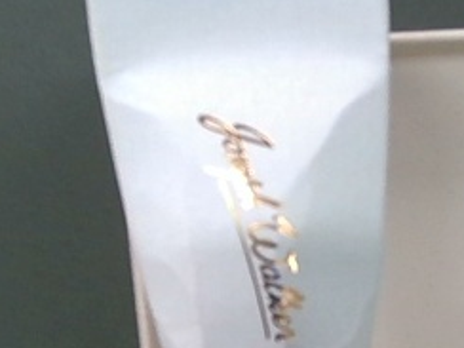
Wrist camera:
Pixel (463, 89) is 0.0 centimeters above the table.
